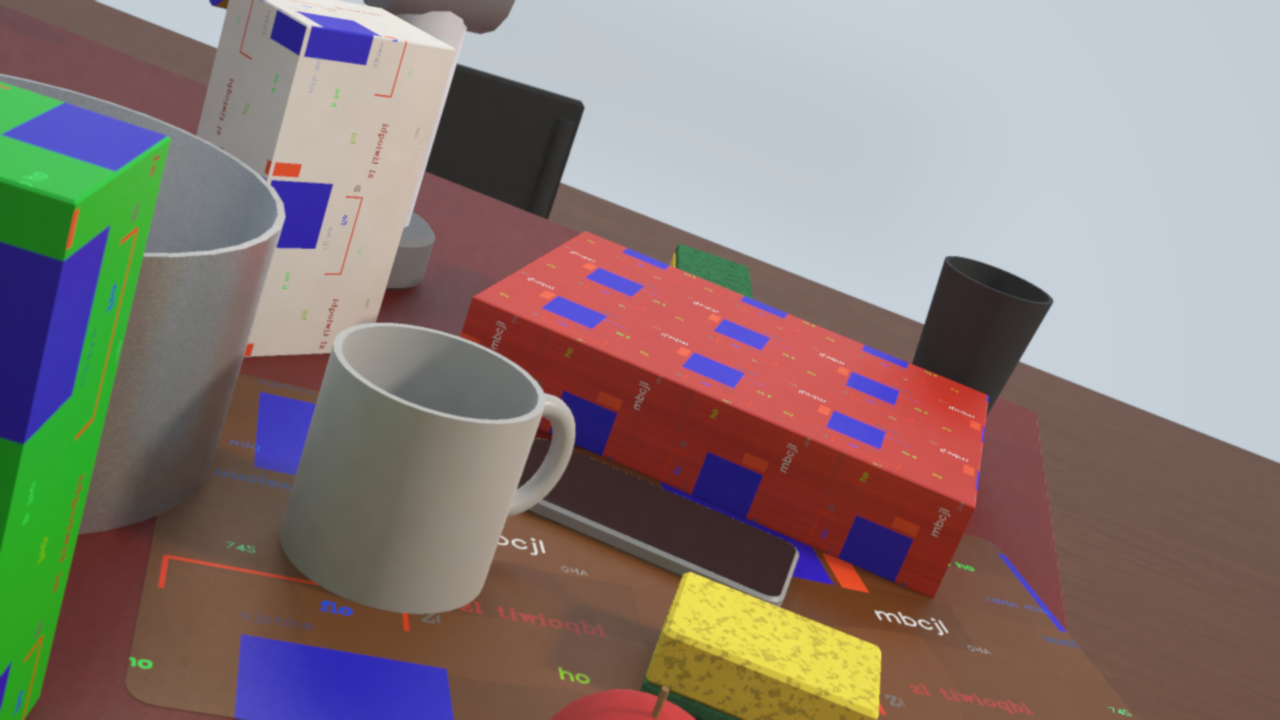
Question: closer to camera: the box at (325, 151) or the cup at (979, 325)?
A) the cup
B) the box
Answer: B

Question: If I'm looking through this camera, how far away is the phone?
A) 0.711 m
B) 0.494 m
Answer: A

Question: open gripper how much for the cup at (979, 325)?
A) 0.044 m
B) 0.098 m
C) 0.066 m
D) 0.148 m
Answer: C

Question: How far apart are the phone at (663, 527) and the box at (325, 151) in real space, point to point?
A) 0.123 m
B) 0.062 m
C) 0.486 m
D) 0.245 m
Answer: D

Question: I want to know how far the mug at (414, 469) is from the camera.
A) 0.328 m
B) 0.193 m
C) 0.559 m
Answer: C

